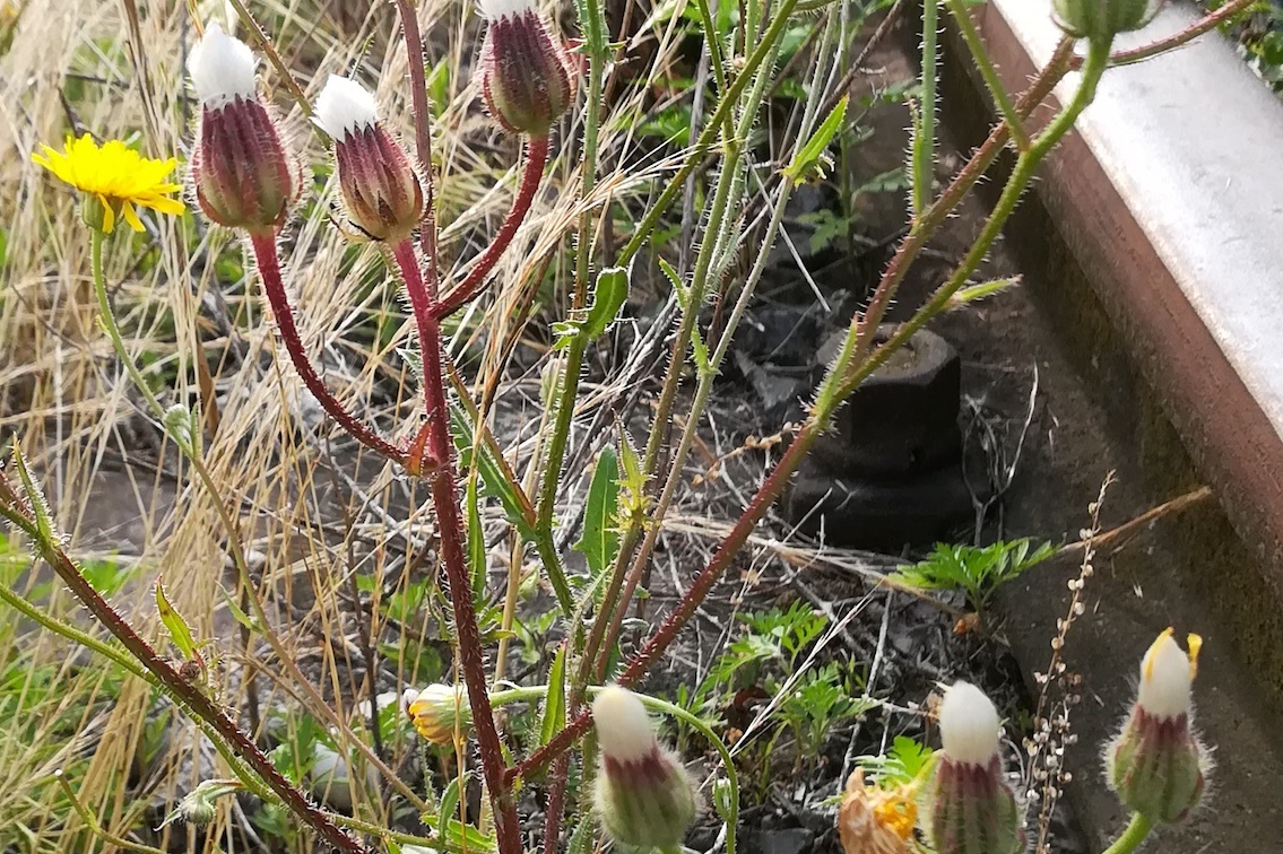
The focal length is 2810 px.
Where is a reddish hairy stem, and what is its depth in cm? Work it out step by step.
Position in the image: (302, 356)
Endpoints: (252, 237), (395, 464)
Span in the image = √((395 - 252)² + (464 - 237)²) = 268 px
True span ≈ 2.3 cm
Distance = focal length · true span / span in the image = 2810 · 2.3 / 268 = 24.1 cm
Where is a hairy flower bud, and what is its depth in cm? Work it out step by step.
Position in the image: (236, 141)
Endpoints: (211, 28), (258, 232)
Span in the image = √((258 - 211)² + (232 - 28)²) = 209 px
True span ≈ 1.8 cm
Distance = focal length · true span / span in the image = 2810 · 1.8 / 209 = 24.2 cm
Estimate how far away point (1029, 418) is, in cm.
38.7
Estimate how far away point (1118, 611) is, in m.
0.350
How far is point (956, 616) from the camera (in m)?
0.374
